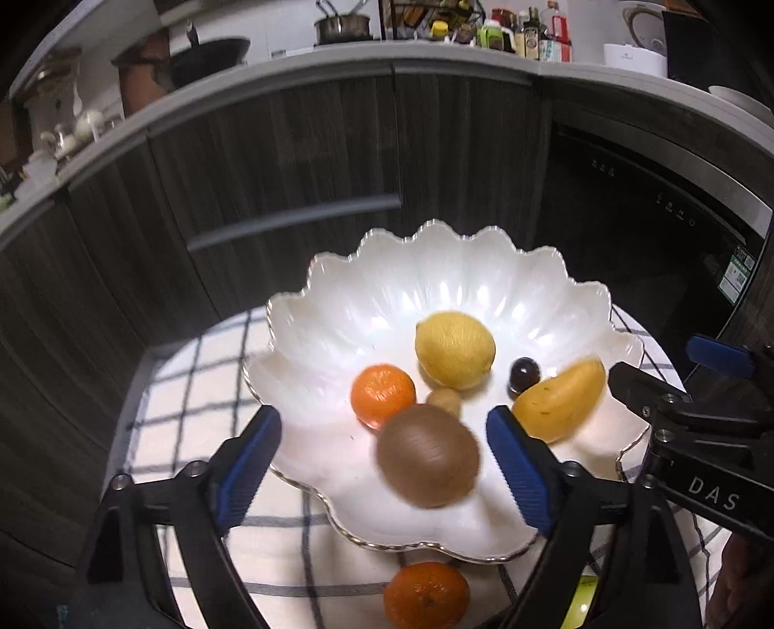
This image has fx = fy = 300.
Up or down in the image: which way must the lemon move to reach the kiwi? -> Down
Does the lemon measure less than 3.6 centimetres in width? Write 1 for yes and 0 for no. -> 0
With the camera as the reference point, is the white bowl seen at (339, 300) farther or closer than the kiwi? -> Farther
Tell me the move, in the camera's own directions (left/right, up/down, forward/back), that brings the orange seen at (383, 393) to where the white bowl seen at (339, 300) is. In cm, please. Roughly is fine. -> Left by 4 centimetres / up by 7 centimetres / forward by 7 centimetres
